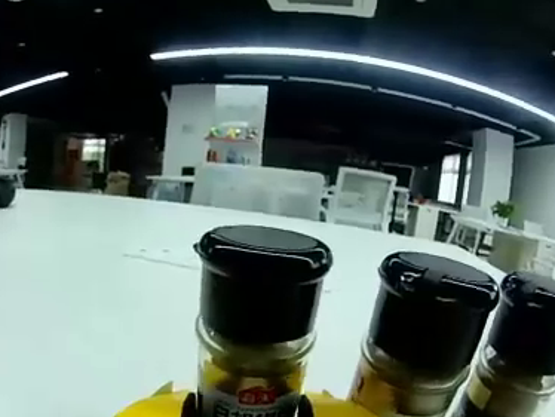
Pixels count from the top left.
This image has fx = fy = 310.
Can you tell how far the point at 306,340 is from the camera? Approx. 87 mm.
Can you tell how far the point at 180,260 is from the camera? Approx. 411 mm.
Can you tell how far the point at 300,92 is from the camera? Approx. 5091 mm.
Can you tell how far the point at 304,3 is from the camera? Approx. 2382 mm.
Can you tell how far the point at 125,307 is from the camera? Approx. 249 mm.
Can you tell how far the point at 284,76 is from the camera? Approx. 4952 mm.
